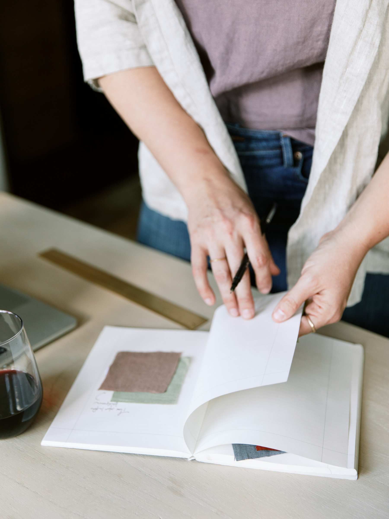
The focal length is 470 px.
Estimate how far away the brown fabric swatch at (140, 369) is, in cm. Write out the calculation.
Edges: (99, 388), (180, 353)
Physical span: about 12.4 cm
Span in pixels = sqrt((180 - 99)^2 + (388 - 353)^2) = 88 px
Depth = focal length * physical span / span in pixels = 470 * 12.4 / 88 = 66.2 cm
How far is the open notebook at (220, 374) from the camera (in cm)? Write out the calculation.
Edges: (49, 426), (358, 463)
Physical span: about 38.1 cm
Span in pixels = sqrt((358 - 49)^2 + (463 - 426)^2) = 311 px
Depth = focal length * physical span / span in pixels = 470 * 38.1 / 311 = 57.6 cm
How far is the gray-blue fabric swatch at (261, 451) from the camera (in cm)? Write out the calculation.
Edges: (233, 452), (285, 452)
Physical span: about 5.8 cm
Span in pixels = 285 - 233 = 52 px
Depth = focal length * physical span / span in pixels = 470 * 5.8 / 52 = 52.4 cm
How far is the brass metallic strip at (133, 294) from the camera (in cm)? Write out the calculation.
Edges: (45, 250), (200, 325)
Physical span: about 31.7 cm
Span in pixels = sqrt((200 - 45)^2 + (325 - 250)^2) = 172 px
Depth = focal length * physical span / span in pixels = 470 * 31.7 / 172 = 86.6 cm
